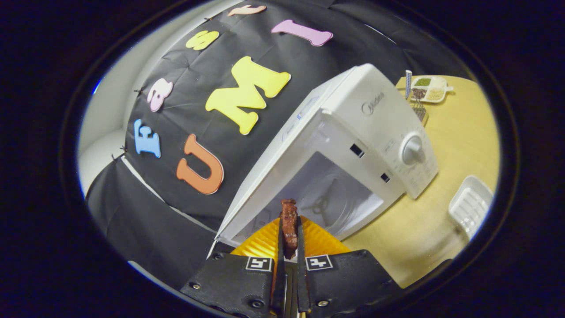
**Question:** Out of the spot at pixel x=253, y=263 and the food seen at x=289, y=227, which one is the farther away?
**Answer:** The food seen at x=289, y=227.

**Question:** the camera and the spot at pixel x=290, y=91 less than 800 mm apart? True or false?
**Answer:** True.

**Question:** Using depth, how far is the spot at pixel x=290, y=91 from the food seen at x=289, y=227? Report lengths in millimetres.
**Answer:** 594 mm.

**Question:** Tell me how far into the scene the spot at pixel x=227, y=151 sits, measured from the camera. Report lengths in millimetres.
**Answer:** 642 mm.

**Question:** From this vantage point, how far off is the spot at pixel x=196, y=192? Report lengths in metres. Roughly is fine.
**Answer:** 0.70 m.

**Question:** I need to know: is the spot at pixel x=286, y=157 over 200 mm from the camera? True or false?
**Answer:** False.

